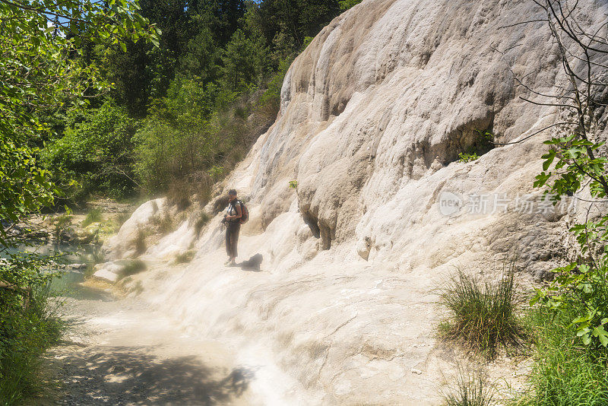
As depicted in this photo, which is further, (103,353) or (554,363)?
(103,353)

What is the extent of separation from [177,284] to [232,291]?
10.7ft

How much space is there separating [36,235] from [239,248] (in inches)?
300

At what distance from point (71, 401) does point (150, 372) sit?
1.08 m

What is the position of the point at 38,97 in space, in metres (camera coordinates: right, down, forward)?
(-3.11, -1.23, 5.10)

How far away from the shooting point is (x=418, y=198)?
7.12m

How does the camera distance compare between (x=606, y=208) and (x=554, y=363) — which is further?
(x=606, y=208)

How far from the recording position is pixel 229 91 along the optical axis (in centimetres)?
2594

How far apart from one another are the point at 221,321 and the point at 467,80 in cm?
601

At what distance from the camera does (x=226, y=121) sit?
22.3m

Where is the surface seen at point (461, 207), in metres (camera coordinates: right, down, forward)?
(2.25, 0.07, 6.23)

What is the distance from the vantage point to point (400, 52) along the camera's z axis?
10289 mm

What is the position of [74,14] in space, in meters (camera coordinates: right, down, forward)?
(-2.04, -1.67, 3.87)

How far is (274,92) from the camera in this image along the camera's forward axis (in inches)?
859

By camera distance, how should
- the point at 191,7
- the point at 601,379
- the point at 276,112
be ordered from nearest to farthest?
1. the point at 601,379
2. the point at 276,112
3. the point at 191,7

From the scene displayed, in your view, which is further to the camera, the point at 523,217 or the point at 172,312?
the point at 172,312

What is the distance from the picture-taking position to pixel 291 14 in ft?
103

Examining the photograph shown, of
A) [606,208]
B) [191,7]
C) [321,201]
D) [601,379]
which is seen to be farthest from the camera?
[191,7]

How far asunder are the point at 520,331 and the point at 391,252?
9.71 feet

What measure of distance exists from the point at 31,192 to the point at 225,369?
10.9 feet

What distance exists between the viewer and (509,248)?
5113 millimetres

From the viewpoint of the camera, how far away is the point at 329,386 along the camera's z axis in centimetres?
448

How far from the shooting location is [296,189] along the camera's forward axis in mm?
12047
